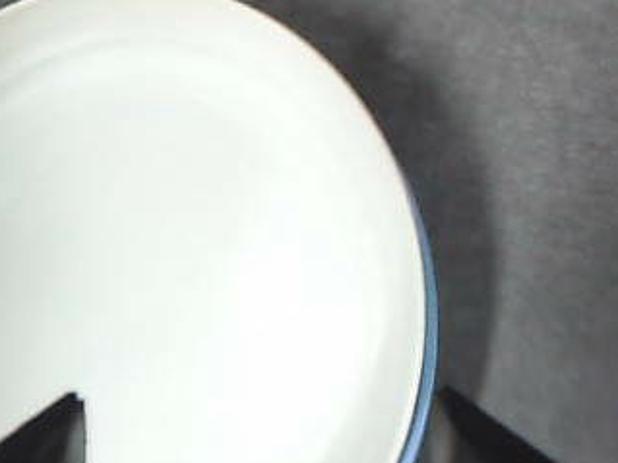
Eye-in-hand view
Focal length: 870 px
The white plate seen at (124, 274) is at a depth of 27.7 centimeters.
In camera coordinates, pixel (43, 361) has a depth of 28.0 centimeters.
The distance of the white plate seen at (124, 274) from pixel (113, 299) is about 0.9 centimeters.
